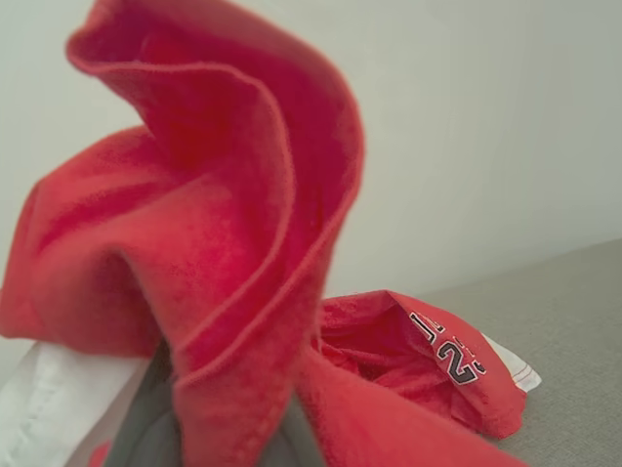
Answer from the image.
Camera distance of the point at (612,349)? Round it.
43 cm

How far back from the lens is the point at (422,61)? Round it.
76 cm

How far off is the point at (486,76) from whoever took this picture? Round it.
81 cm

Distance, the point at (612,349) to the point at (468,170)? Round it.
45 cm

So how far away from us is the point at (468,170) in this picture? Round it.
84 cm

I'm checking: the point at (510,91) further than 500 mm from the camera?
Yes

